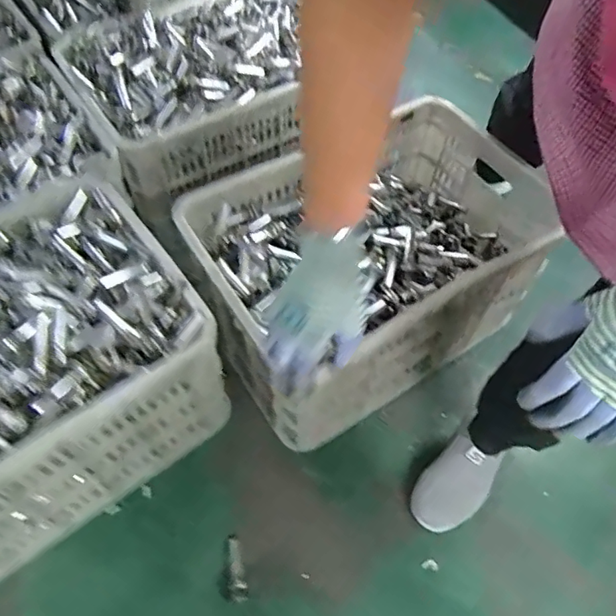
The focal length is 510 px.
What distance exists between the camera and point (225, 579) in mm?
743

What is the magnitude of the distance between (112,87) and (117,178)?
17.0 cm

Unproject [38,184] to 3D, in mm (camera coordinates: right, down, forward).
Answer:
(-411, -188, 786)

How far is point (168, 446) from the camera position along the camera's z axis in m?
0.80

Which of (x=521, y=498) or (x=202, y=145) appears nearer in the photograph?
(x=521, y=498)

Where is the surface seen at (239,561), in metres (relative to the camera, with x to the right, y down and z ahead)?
(-0.099, 0.370, 0.752)

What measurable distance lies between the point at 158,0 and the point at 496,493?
1.08 metres

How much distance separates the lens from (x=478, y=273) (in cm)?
70.7

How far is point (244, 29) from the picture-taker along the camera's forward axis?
0.97m

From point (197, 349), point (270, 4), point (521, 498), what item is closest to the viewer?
point (197, 349)

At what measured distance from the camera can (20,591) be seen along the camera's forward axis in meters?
0.71

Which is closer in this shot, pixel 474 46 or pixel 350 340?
pixel 350 340

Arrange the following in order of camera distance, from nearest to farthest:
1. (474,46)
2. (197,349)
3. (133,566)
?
(197,349) < (133,566) < (474,46)

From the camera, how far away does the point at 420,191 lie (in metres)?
0.91

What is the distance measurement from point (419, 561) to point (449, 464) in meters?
0.15

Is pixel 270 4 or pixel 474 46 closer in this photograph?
pixel 270 4

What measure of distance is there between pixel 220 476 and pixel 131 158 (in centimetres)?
53.4

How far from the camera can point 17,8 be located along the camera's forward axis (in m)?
1.00

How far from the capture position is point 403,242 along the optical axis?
800 mm

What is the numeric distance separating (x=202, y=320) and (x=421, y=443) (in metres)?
0.44

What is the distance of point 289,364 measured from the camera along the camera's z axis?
49.4 centimetres

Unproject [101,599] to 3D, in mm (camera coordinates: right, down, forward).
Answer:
(-289, 407, 719)

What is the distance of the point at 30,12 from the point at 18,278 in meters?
0.66
